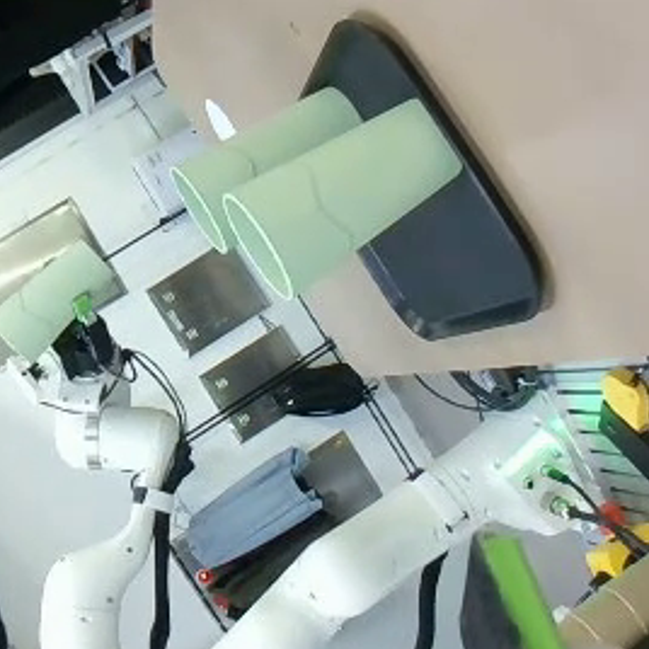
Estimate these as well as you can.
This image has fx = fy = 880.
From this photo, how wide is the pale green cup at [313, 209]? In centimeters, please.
About 7 cm across.
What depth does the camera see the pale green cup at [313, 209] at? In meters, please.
0.57 m, roughly.
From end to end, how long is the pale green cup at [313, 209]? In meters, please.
0.17 m or so.
